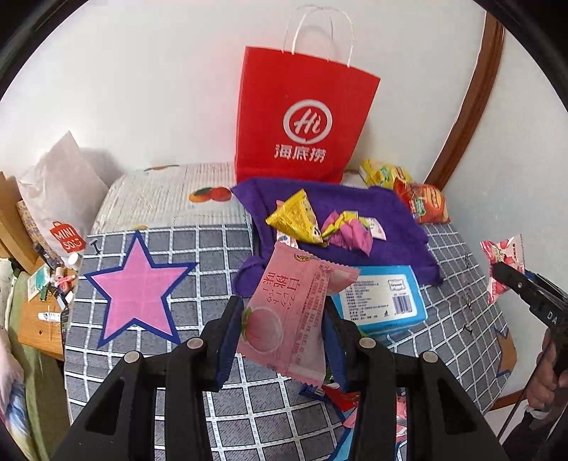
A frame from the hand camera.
distance from camera to the blue tissue pack at <386, 301>? In mm, please. Format: JSON

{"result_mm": 243}

How do the pink peach snack packet at <294, 312> and the purple towel at <383, 216> compare, which is closer to the camera? Format: JSON

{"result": "pink peach snack packet"}

Tell me which of the point at <439, 109> and the point at <355, 342> is more distant from the lens. Format: JSON

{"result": "point at <439, 109>"}

I'm trying to tell which is farther from the camera, the point at <329, 244> or the point at <162, 305>. Format: JSON

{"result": "point at <329, 244>"}

Give me the direct distance from the blue tissue pack at <386, 301> to the purple towel at <383, 216>. In mm, please. Format: JSON

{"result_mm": 247}

From this vantage point, how far off is the point at <263, 207>? In mm, please. Format: JSON

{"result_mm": 354}

Are the camera and the point at <140, 104> separated by more than 100 millimetres? Format: JSON

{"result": true}

how far away is the point at <110, 276> from the camera in this shot
In mm, please. Format: JSON

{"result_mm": 252}

